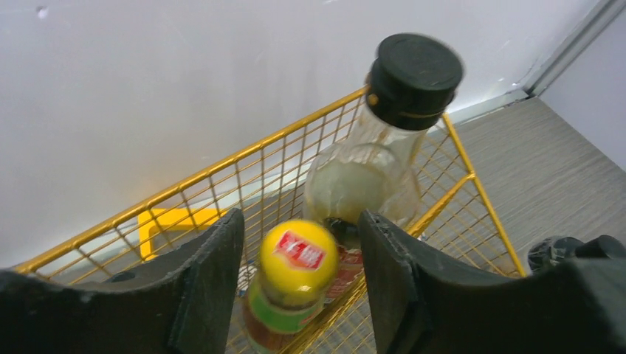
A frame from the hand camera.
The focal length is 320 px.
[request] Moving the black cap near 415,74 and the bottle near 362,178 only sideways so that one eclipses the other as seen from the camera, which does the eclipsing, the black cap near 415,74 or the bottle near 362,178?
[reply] The black cap.
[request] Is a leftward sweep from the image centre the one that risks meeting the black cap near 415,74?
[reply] No.
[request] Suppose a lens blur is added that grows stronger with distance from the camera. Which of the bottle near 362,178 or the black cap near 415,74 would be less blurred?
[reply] The black cap.
